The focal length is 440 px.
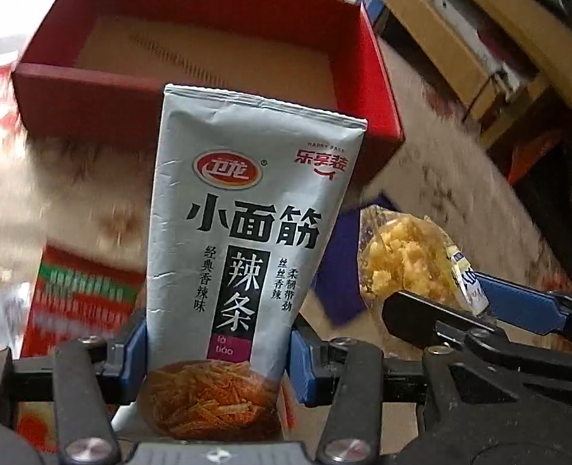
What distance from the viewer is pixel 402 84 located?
18.24 inches

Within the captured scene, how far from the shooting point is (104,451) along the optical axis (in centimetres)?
5.8

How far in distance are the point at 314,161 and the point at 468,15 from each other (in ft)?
1.84

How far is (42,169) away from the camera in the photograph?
28.1 centimetres

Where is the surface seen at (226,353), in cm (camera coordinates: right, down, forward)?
(-1.8, 3.7, 13.1)

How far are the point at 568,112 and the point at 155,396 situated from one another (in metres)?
0.62

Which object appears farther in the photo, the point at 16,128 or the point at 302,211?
the point at 16,128

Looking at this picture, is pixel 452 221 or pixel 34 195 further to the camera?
pixel 452 221

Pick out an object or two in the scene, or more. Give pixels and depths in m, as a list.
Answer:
- tall grey spicy-strip packet (244, 233): 0.134 m
- open red box (214, 44): 0.399 m
- red packet (78, 298): 0.222 m

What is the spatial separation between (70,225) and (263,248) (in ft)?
0.64

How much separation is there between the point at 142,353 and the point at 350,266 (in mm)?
219

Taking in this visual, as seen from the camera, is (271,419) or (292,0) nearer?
(271,419)

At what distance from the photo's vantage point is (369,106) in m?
0.36

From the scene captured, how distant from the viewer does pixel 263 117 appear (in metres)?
0.13

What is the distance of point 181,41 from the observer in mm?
386

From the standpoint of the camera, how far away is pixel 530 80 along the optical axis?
49.5 cm

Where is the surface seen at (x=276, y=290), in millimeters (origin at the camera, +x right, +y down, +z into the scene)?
(-3, 18, 134)

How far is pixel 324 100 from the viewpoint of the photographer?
0.41m
